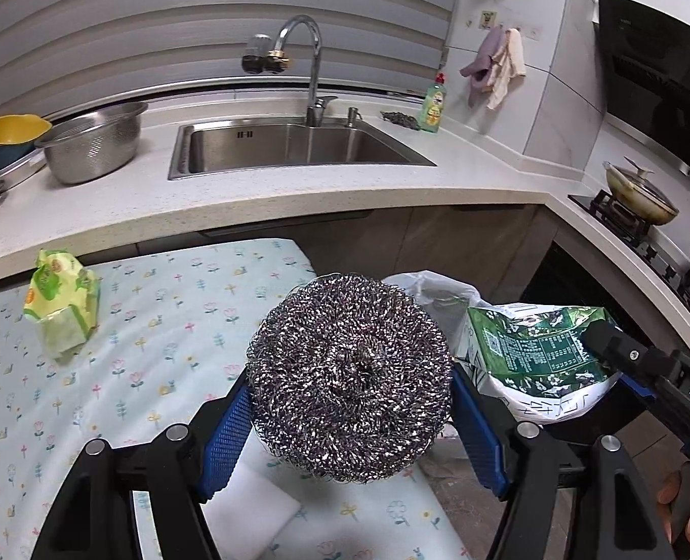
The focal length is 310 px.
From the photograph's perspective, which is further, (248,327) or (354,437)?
(248,327)

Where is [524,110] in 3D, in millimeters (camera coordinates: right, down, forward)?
(560, -539, 756)

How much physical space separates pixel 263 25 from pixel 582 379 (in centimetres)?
106.6

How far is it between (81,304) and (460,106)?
4.062ft

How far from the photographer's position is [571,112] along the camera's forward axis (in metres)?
0.770

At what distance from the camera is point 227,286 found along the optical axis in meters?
0.383

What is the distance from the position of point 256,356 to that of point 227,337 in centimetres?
24.5

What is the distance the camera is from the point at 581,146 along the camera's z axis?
0.926 metres

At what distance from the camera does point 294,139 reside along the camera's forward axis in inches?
33.98

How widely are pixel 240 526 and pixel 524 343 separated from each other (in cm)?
24.6

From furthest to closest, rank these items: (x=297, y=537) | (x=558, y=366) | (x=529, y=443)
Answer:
(x=297, y=537) > (x=558, y=366) > (x=529, y=443)

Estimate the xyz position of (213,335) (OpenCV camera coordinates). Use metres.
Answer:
(-0.146, 0.061, 0.323)

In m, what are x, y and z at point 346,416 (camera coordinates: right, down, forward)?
(0.000, 0.043, 0.093)

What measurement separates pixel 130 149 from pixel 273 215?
1.233 ft

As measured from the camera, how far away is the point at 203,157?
0.779 meters

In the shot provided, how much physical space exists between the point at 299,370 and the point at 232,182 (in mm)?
445

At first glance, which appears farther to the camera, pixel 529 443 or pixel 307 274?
pixel 307 274

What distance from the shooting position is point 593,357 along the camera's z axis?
13.3 centimetres

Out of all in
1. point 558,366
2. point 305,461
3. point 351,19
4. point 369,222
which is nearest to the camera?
point 305,461

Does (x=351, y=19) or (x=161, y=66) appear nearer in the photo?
(x=161, y=66)

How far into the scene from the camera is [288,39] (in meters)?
0.757

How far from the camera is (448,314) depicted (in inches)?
17.63

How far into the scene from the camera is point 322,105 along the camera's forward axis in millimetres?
817
